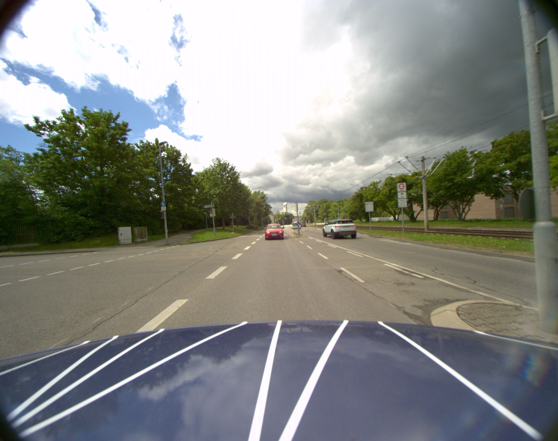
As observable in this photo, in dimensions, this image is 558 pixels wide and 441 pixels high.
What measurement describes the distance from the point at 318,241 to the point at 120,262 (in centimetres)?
1229

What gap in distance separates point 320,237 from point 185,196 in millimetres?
21026

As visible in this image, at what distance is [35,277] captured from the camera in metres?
6.99

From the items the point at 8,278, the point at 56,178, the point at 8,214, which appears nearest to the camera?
the point at 8,278

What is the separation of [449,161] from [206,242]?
27.4 m

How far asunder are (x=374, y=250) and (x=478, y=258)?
3834 millimetres

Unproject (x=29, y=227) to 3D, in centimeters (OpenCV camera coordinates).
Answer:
(-1938, 40, 1518)

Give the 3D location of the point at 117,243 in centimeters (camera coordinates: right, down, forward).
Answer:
(-1411, 176, 1699)

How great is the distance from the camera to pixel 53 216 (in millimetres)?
16283

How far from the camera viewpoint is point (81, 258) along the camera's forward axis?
11.3 meters

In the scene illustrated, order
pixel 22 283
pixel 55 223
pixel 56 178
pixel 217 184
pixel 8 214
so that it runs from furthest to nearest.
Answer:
pixel 217 184
pixel 56 178
pixel 55 223
pixel 8 214
pixel 22 283

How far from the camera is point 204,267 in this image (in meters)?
7.78

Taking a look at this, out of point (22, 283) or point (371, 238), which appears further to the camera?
point (371, 238)

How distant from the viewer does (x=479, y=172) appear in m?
18.9

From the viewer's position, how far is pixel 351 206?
53624 millimetres

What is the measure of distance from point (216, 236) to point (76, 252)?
10466mm

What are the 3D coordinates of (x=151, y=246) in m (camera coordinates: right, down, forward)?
(-10.38, 1.94, 15.84)

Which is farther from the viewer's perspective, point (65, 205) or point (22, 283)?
point (65, 205)

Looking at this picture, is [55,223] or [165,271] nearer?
[165,271]

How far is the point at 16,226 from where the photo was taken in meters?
14.7

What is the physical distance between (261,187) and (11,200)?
35219mm

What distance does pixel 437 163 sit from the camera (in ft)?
77.7

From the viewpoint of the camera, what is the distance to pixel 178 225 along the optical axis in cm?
2908
